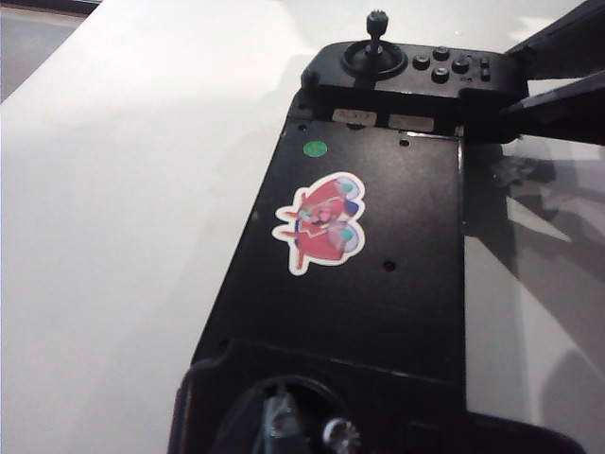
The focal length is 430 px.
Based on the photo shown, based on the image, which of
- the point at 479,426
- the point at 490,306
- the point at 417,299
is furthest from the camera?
the point at 490,306

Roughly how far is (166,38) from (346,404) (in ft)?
0.862

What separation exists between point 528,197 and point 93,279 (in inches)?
8.14

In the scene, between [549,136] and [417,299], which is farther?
[549,136]

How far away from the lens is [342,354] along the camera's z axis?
0.130 metres

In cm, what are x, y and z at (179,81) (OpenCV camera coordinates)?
(-7.8, -8.7, 25.7)

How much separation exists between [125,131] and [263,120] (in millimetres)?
74

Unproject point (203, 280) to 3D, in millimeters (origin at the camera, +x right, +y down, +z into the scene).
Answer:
(-45, 22, 179)

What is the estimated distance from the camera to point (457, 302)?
0.470 feet

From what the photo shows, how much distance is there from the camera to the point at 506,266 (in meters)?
0.192

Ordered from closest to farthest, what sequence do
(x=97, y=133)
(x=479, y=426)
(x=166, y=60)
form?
(x=479, y=426) → (x=97, y=133) → (x=166, y=60)

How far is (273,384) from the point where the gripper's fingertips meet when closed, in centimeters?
2.0

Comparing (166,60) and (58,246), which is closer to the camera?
(58,246)

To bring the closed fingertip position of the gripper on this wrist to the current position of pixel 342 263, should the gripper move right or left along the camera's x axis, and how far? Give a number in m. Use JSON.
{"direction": "right", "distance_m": 0.021}

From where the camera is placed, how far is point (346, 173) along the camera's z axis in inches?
7.11

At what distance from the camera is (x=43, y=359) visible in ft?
0.510

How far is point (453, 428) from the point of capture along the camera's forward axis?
110 millimetres

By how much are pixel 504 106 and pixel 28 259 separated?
0.715ft

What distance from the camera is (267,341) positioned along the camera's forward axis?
0.133m

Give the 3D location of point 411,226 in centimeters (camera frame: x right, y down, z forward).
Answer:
(3.8, -0.1, 16.3)

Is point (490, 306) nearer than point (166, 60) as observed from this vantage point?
Yes

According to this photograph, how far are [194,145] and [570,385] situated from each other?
19.9cm

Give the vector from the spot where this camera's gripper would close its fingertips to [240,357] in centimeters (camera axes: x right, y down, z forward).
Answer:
(-1.1, -0.1, 2.8)

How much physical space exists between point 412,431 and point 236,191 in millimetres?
136

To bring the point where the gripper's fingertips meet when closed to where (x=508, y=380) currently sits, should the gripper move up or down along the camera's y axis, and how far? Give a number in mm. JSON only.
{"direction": "down", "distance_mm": 19}

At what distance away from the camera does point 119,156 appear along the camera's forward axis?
0.218 meters

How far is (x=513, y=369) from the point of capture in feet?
0.535
